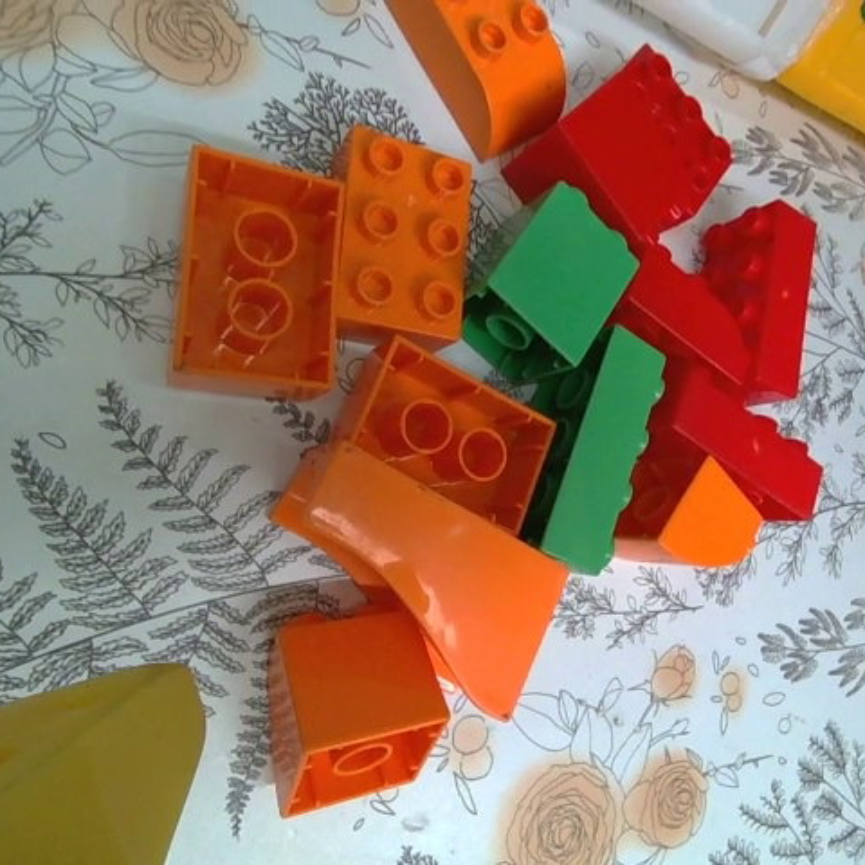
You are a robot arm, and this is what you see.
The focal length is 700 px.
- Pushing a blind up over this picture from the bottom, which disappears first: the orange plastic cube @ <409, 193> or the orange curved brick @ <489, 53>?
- The orange plastic cube
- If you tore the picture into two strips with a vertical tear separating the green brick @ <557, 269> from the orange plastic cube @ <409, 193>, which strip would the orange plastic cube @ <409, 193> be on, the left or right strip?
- Left
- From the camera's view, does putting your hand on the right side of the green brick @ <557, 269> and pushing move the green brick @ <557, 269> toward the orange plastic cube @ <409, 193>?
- Yes
